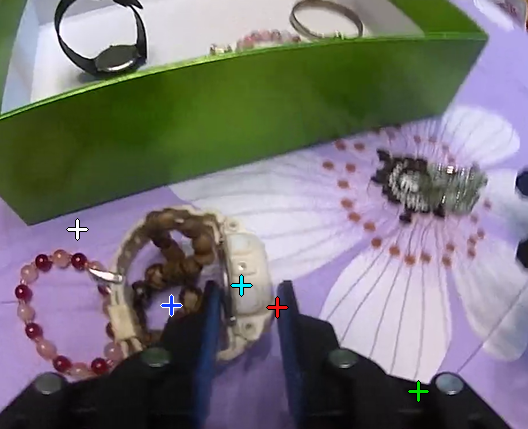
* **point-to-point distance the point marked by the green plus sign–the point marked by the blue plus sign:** 10.7 cm
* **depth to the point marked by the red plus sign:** 11.6 cm
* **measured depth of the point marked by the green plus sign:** 7.4 cm
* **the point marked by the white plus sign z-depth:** 15.7 cm
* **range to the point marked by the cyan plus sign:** 11.5 cm
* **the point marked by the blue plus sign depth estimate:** 14.7 cm
